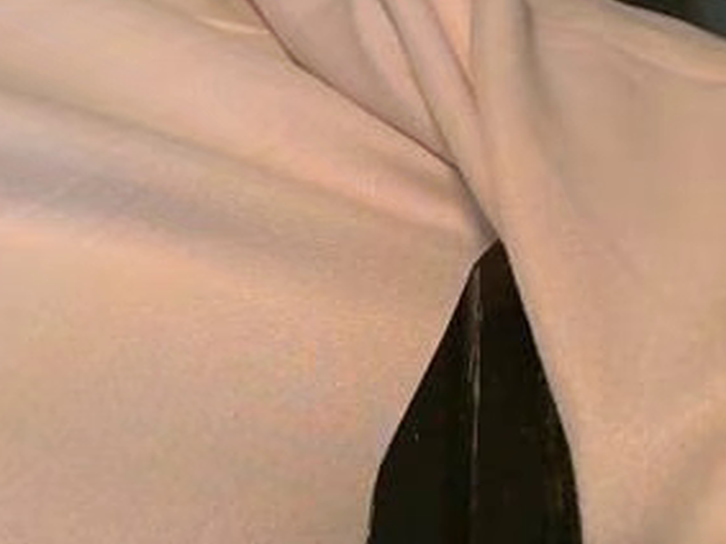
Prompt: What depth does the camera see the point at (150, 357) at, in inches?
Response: 4.3 inches

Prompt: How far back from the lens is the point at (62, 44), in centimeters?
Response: 14.1 centimeters

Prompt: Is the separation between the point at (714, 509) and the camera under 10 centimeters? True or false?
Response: True

